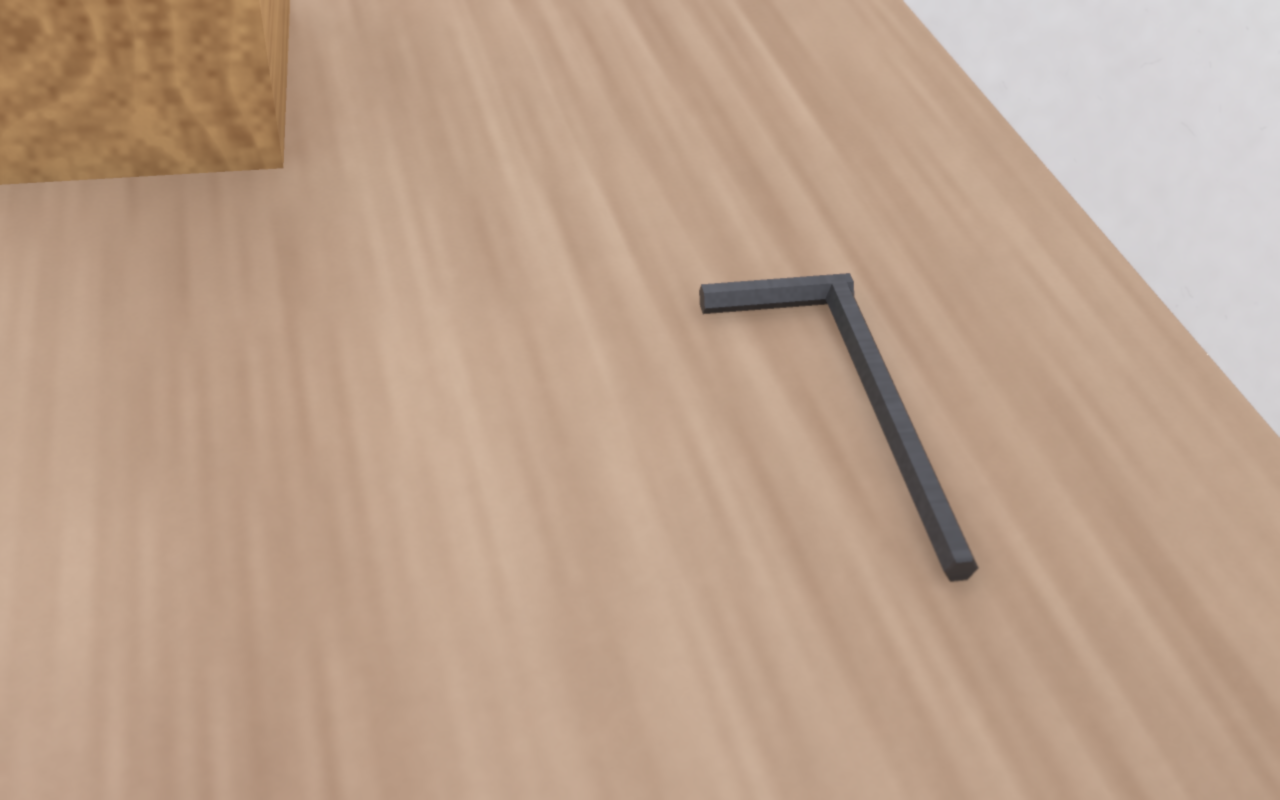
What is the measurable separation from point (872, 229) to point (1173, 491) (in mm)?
72

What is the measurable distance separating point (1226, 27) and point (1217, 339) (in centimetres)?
9.4

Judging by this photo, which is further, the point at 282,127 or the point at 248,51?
the point at 282,127

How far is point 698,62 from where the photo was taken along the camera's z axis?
0.30 m

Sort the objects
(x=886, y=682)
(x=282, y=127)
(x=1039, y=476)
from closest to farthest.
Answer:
(x=886, y=682)
(x=1039, y=476)
(x=282, y=127)

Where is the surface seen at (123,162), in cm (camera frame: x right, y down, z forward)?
(-9.0, -4.1, 26.3)

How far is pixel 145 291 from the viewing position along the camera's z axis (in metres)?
0.24

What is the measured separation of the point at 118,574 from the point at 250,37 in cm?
10.1

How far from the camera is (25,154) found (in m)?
0.26

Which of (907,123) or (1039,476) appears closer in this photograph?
(1039,476)

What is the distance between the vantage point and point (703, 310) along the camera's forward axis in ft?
0.78

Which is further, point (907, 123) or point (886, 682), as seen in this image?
point (907, 123)

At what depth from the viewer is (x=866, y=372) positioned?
224 mm

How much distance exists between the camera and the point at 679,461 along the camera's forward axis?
0.21 metres

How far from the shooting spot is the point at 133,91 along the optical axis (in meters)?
0.26

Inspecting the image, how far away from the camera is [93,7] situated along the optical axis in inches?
9.64

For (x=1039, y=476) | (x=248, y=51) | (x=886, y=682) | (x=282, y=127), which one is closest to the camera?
(x=886, y=682)

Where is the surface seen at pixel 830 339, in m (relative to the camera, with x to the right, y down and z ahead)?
(0.029, -0.009, 0.235)

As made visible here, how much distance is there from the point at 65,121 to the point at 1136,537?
184mm

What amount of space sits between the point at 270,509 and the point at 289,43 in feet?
0.44

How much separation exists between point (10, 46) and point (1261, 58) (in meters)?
0.34

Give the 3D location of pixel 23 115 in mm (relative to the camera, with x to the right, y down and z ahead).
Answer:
(-103, -48, 255)

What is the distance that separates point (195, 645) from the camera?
18.5 centimetres
